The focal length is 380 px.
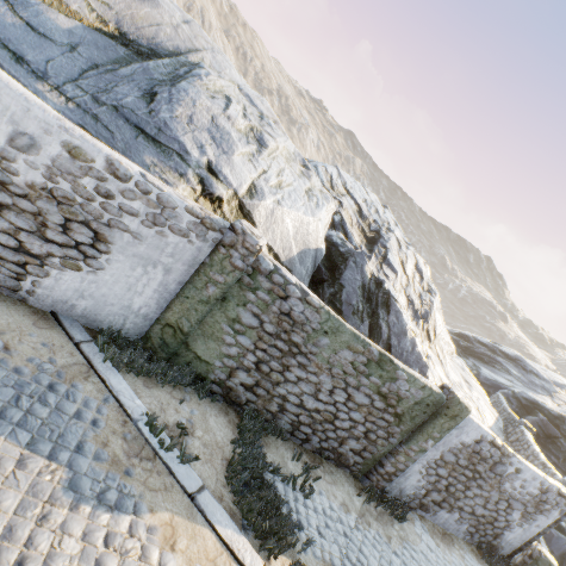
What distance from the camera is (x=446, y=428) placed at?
28.9 feet

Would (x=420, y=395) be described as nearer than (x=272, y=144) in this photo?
Yes

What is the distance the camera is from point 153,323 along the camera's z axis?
7.41 metres

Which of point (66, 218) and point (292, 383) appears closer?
point (66, 218)

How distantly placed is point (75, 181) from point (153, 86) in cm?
355

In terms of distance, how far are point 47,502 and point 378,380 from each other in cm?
623

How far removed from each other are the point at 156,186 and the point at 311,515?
6562mm

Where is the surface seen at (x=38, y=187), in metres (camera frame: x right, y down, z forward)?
(-3.55, -1.39, 5.75)

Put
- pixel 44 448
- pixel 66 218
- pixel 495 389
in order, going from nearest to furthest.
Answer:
pixel 44 448, pixel 66 218, pixel 495 389

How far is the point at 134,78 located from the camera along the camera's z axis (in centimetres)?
820

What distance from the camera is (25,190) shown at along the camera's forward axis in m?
5.72

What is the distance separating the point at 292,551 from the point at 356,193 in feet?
51.9

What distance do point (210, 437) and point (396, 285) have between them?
10.9 meters

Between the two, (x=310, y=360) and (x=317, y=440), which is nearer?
(x=310, y=360)

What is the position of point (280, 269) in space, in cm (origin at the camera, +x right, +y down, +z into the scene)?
(-3, -24, 723)

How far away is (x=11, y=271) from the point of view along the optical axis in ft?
20.4

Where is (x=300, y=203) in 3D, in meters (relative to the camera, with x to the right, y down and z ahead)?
(0.50, -2.10, 10.14)

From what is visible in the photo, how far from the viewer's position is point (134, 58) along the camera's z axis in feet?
30.3

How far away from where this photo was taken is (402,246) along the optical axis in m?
18.5

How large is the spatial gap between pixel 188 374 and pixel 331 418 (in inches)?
133

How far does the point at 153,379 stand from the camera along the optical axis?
7.17 m

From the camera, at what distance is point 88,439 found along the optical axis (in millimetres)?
5304

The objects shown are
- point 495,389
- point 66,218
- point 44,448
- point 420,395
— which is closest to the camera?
point 44,448
